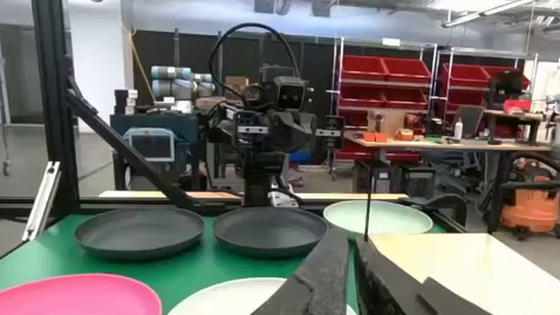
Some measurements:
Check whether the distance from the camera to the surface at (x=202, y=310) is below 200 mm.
No
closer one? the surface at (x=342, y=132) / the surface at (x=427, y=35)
surface at (x=342, y=132)
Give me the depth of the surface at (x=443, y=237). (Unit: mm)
537
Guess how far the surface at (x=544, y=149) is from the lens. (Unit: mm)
2764
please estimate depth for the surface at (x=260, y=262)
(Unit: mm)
526
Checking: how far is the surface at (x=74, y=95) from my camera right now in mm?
668
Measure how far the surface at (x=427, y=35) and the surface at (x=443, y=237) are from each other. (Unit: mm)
4624
